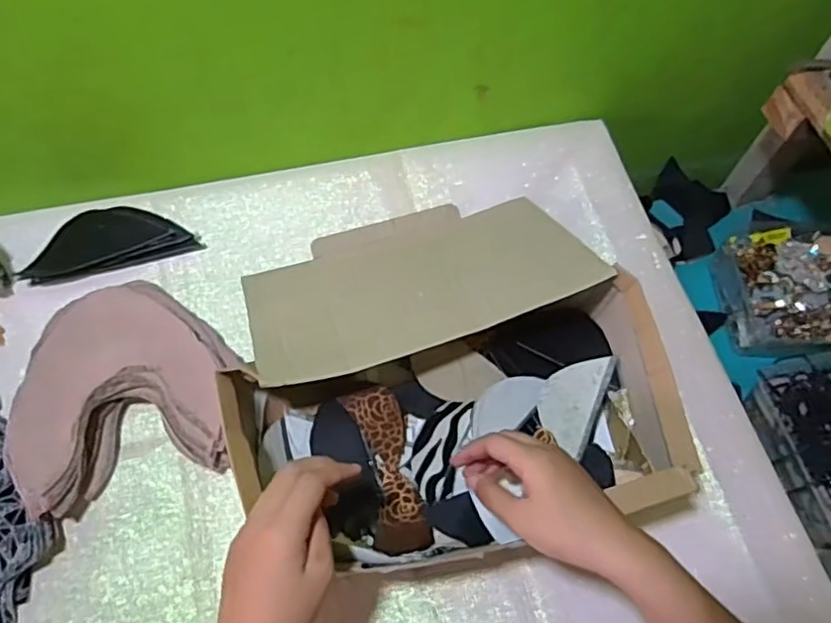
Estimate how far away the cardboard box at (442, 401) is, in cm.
56.6
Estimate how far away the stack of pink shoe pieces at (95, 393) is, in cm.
57.0
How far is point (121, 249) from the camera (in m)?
0.634
